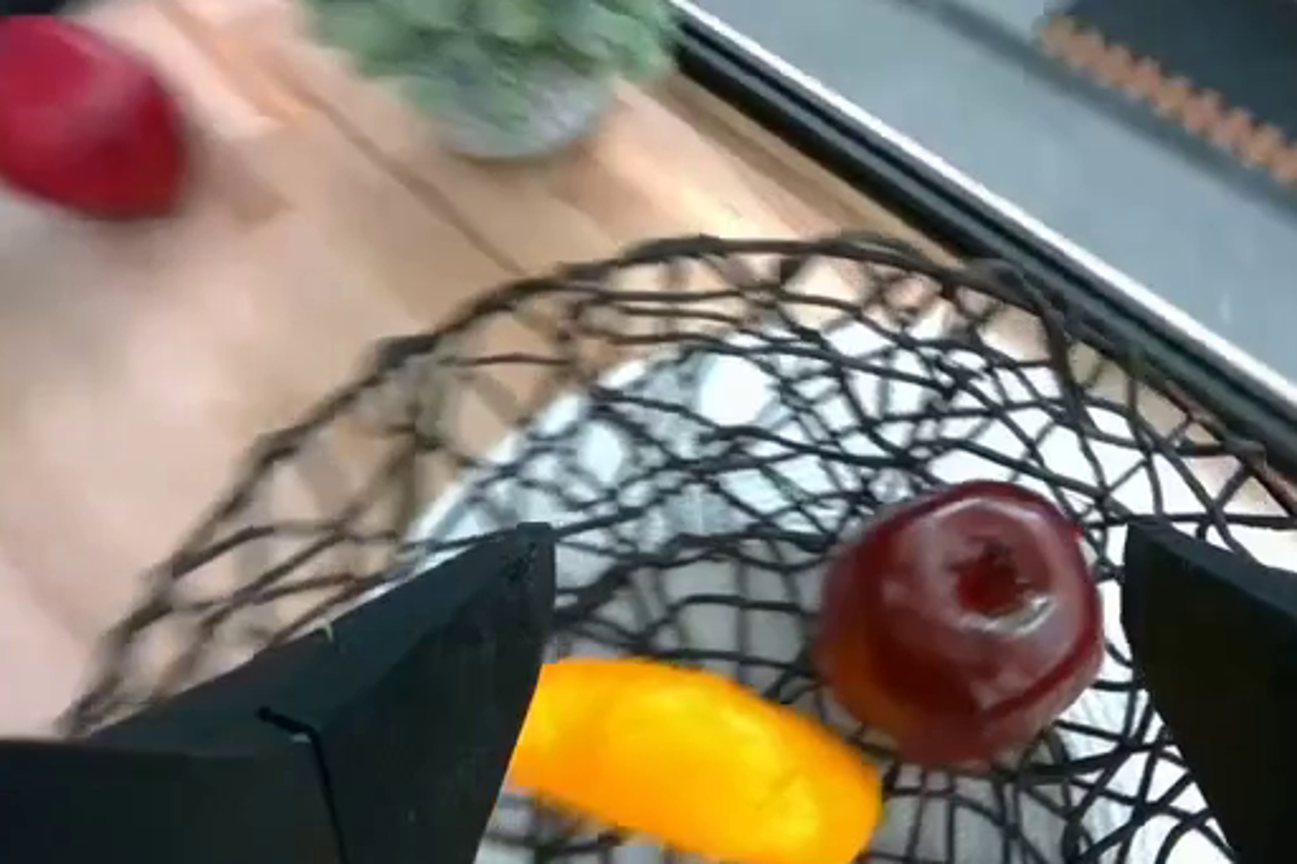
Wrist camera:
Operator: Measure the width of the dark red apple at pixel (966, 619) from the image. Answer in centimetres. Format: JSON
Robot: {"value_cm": 8.1}
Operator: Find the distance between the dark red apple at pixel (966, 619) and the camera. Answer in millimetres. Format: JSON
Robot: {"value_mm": 219}
